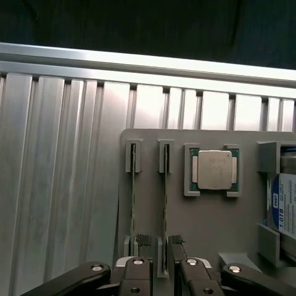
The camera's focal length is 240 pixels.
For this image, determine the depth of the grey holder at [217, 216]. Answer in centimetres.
Estimated at 27.7 cm.

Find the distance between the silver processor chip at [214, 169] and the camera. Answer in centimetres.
The silver processor chip at [214, 169] sits about 26.6 cm away.

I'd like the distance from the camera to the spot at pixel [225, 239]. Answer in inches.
I'd say 10.9 in.

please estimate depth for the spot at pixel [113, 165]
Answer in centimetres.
It's about 28.9 cm away.

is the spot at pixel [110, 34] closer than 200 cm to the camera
Yep.

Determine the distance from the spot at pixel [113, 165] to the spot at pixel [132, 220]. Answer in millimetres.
About 67 mm, straight-line.

